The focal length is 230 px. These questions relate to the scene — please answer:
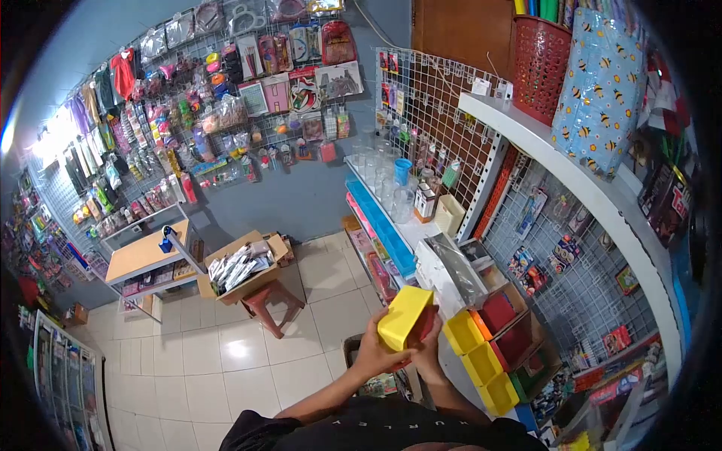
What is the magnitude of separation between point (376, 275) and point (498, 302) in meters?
0.792

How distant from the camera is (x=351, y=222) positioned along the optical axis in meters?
1.885

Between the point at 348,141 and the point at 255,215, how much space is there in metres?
0.859

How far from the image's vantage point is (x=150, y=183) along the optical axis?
1.066 metres

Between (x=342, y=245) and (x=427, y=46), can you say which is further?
(x=342, y=245)

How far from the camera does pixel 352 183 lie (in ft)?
5.198

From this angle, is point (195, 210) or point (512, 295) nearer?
point (512, 295)

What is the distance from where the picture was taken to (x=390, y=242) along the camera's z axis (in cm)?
123.2

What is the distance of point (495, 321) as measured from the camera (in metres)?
1.004

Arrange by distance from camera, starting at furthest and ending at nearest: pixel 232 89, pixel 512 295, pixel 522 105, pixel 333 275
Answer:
pixel 333 275 > pixel 232 89 > pixel 512 295 > pixel 522 105

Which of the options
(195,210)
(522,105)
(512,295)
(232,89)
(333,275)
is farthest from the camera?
(333,275)

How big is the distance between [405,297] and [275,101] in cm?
118.1

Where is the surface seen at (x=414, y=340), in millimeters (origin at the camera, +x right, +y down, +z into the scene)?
(140, 254, 474)

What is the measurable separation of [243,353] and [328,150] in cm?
154.0

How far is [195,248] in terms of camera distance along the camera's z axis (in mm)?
1304

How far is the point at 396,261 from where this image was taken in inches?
46.65

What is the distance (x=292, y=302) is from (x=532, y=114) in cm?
173.6

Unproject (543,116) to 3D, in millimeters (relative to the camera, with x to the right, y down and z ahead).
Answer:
(475, -284, 379)

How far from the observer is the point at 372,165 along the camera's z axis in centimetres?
122.5

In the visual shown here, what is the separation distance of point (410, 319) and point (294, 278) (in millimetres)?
1489

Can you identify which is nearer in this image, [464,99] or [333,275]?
[464,99]

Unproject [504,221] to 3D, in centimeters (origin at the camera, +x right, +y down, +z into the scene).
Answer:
(66.9, -3.4, 87.5)

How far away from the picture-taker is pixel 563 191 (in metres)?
0.527
